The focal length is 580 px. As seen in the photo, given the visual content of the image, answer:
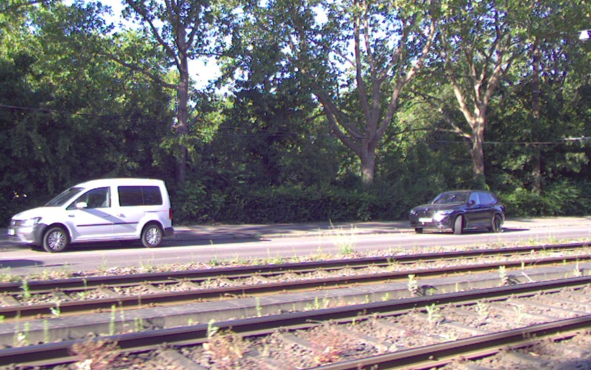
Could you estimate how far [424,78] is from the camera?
136 feet

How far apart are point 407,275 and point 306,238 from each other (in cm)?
978

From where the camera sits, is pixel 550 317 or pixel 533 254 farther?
pixel 533 254

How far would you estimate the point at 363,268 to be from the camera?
34.9 ft

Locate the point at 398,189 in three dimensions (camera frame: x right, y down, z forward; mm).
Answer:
(5075, 198, 31263)

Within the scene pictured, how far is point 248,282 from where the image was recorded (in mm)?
7744

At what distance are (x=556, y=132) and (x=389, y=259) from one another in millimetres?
32170

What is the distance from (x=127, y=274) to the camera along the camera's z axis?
26.9 ft

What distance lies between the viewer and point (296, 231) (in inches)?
837

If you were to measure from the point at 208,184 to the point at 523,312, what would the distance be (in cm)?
1769

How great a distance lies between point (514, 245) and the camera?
14704 millimetres

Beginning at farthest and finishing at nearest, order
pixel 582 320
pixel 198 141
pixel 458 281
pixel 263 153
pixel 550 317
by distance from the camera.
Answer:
pixel 263 153
pixel 198 141
pixel 458 281
pixel 550 317
pixel 582 320

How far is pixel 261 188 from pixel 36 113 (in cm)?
1008

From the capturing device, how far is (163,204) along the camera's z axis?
15.6 m

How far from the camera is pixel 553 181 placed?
40565 mm

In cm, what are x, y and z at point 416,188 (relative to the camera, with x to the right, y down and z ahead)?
(619, 15, 3259)

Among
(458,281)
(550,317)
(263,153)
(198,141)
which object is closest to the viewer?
(550,317)

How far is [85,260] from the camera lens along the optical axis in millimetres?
10618

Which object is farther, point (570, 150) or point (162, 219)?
point (570, 150)

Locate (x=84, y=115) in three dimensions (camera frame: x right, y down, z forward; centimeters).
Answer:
(-785, -249, 2076)

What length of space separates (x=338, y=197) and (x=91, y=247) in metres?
15.9

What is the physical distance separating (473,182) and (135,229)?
86.6 ft

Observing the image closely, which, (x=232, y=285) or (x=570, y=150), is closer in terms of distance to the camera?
(x=232, y=285)
